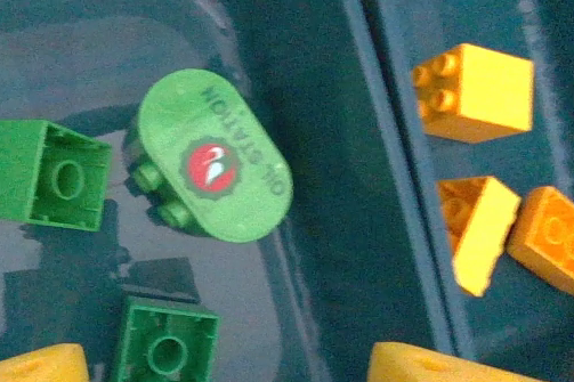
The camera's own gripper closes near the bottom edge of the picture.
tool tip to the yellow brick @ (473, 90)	16 cm
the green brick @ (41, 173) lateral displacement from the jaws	6 cm to the left
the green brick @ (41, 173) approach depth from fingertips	7 cm
